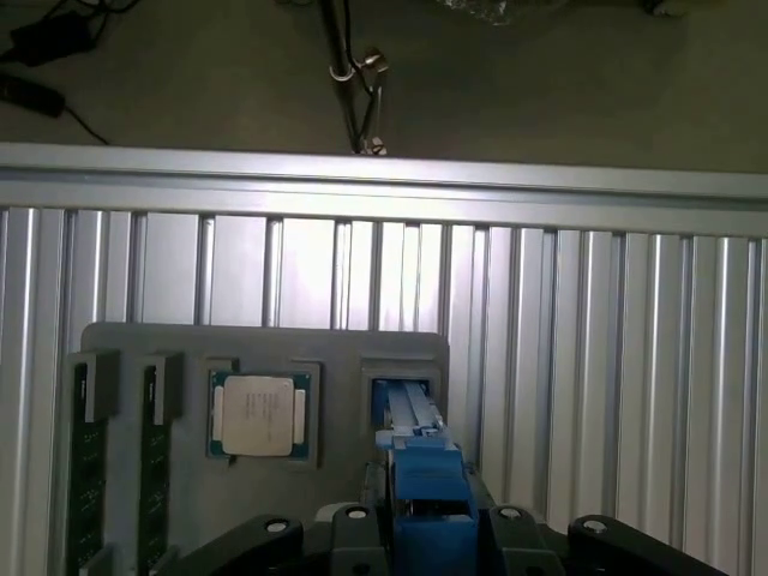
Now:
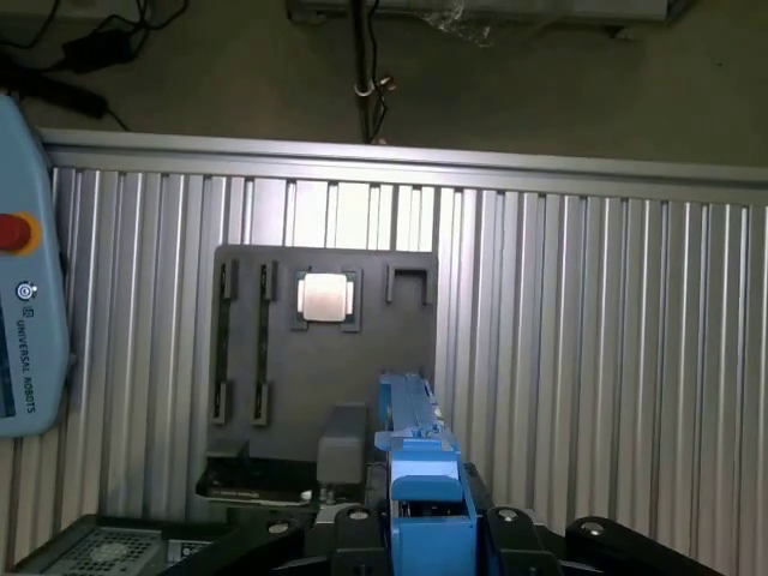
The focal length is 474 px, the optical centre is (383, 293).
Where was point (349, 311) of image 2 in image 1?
[299, 439]
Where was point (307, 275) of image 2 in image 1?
[229, 379]
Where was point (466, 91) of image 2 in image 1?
[477, 79]
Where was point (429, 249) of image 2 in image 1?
[433, 326]
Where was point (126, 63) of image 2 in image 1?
[85, 52]
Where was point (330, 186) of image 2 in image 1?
[271, 224]
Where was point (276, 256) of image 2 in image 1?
[181, 343]
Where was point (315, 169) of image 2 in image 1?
[245, 197]
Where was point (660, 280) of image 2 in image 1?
out of view
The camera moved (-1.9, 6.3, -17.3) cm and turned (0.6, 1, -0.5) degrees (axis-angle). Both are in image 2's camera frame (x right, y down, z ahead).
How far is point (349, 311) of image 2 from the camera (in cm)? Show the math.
In image 1: (299, 439)
Lens distortion: small
Without the rotation = (299, 439) rotated by (-0.6, -1, 0.5) degrees = (289, 444)
Disparity in y = 444 − 311 = 133 px
Pixels from centre = 444 − 293 = 151 px
Depth = (focal length × move down − pixels from centre × move ahead) / disparity = (474 × 6.3 − 151 × (-17.3)) / 133 = (2986.2 − (-2612.3)) / 133 = 5598.5 / 133 = 42.1 cm
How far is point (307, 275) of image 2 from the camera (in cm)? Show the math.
In image 1: (229, 379)
Lens distortion: small
Without the rotation = (229, 379) rotated by (-0.6, -1, 0.5) degrees = (219, 383)
Disparity in y = 383 − 275 = 108 px
Pixels from centre = 383 − 293 = 90 px
Depth = (focal length × move down − pixels from centre × move ahead) / disparity = (474 × 6.3 − 90 × (-17.3)) / 108 = (2986.2 − (-1557)) / 108 = 4543.2 / 108 = 42.1 cm
